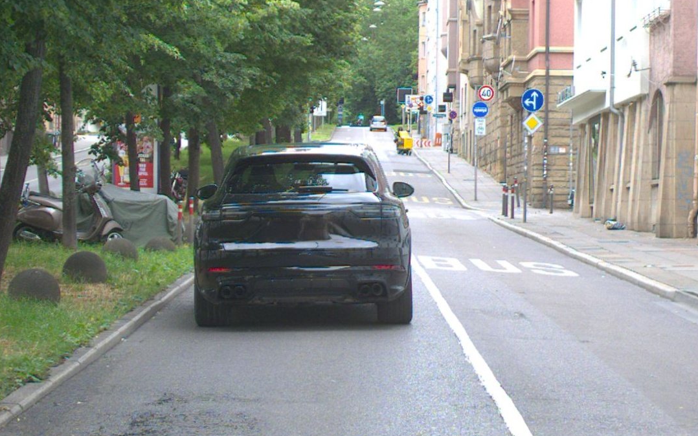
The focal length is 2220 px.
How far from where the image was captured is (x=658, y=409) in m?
14.3

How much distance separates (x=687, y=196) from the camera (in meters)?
44.4

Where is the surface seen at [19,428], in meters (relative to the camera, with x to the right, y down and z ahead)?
(-1.83, 1.16, 12.34)

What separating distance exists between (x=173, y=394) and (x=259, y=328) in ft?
19.2

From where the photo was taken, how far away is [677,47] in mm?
46517

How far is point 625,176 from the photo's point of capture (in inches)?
2218

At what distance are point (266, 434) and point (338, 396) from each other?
6.00ft

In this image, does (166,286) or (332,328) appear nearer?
(332,328)

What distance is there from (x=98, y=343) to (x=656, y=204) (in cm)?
3306

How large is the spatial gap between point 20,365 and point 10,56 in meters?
6.85

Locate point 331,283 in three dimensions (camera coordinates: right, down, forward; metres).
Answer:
(-0.14, 0.54, 18.72)

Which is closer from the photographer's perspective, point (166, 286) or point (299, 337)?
point (299, 337)

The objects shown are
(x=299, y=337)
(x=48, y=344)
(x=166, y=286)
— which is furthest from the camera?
(x=166, y=286)

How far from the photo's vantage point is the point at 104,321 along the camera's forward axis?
1903 cm

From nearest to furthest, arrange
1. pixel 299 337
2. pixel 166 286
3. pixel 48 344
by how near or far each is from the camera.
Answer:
pixel 48 344, pixel 299 337, pixel 166 286

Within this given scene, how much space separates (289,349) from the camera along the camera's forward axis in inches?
711

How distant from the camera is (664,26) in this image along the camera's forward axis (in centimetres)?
4764

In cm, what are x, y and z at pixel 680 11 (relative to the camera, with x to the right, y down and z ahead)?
(671, -415, 4480)

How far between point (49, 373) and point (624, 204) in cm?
4077

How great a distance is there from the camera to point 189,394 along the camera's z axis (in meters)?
14.6

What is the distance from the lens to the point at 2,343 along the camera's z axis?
1638 cm

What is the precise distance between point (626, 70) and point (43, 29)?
3416 cm
